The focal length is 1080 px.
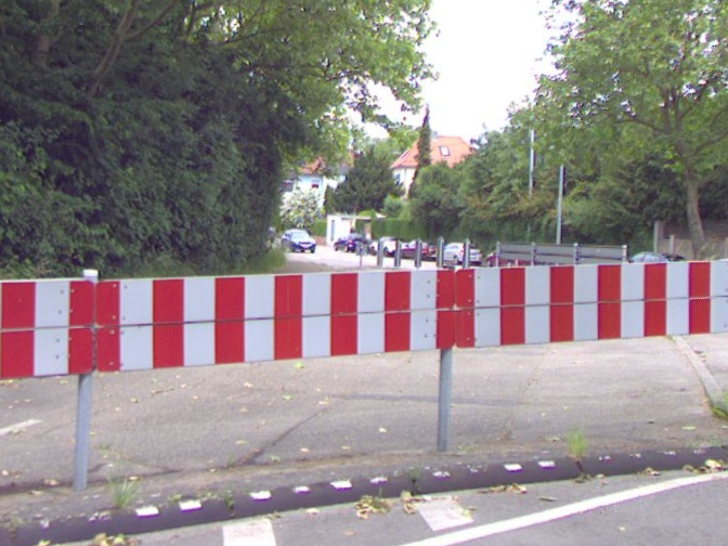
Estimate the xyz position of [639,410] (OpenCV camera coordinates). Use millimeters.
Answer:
(2057, 1009, 8993)

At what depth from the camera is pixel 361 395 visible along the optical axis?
9824 millimetres

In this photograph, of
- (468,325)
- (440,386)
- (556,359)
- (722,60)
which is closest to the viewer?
(468,325)

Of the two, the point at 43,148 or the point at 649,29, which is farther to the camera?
the point at 649,29

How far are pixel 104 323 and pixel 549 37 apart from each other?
34233 millimetres

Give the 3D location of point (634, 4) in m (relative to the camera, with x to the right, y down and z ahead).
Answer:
(8.51, -8.40, 36.98)

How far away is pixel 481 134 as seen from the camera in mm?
76216

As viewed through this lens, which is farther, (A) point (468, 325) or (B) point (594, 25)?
(B) point (594, 25)

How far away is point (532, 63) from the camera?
41.8 meters

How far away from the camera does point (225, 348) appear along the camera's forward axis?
6.31 metres

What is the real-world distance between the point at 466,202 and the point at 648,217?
57.7 feet

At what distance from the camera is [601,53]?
38.7 metres

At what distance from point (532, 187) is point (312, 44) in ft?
139

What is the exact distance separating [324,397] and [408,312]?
9.52 ft

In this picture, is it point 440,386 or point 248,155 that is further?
point 248,155

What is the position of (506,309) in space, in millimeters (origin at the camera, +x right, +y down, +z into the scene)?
(897, 220, 7432)

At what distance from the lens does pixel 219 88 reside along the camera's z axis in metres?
25.7

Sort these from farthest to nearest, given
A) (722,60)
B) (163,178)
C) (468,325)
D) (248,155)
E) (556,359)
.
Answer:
(722,60)
(248,155)
(163,178)
(556,359)
(468,325)

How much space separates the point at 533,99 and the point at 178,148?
2108cm

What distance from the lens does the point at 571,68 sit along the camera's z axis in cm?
3920

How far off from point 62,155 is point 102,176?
0.88 m

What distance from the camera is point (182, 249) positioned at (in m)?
22.7

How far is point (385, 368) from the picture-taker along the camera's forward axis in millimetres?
11968
